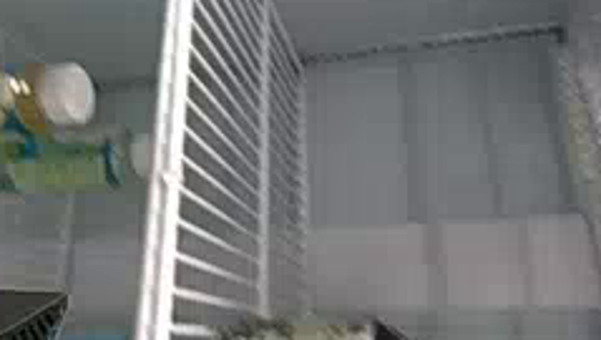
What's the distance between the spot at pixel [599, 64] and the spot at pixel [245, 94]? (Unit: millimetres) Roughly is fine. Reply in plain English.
About 306 millimetres apart.
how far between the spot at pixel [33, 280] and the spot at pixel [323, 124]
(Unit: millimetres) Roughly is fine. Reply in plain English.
Somewhere around 354 millimetres.
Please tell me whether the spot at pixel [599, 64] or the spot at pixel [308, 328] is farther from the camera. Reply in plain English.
The spot at pixel [599, 64] is farther.
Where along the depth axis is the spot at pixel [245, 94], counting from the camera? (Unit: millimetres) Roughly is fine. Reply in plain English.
Roughly 410 millimetres.
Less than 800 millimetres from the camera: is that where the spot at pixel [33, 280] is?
Yes.
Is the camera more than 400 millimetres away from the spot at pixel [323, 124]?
Yes.
